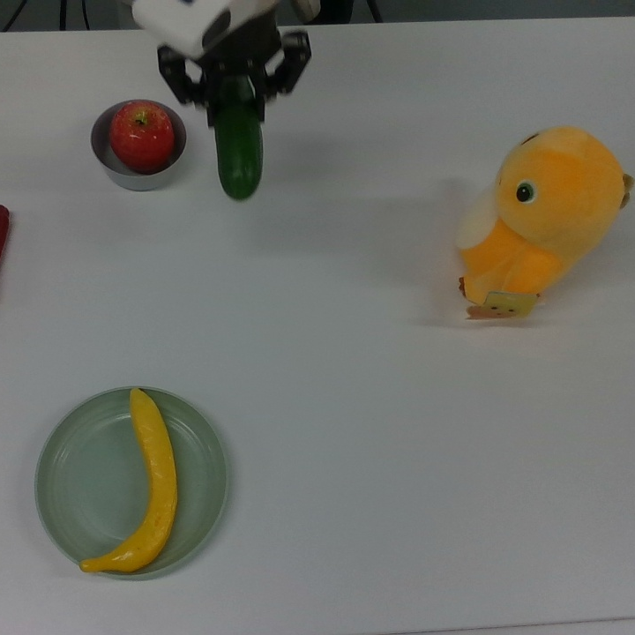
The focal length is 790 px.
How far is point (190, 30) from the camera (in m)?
0.578
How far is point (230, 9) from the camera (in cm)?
59.1
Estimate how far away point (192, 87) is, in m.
0.747
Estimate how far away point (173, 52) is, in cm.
70.2
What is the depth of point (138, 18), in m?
0.596
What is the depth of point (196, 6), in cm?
57.9
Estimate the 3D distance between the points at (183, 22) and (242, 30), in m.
0.074
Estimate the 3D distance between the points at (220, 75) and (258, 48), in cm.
5.9
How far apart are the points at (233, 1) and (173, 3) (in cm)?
4.5
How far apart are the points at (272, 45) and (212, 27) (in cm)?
11.5
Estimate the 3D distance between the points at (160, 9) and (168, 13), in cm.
0.7
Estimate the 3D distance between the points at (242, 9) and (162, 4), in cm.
6.1
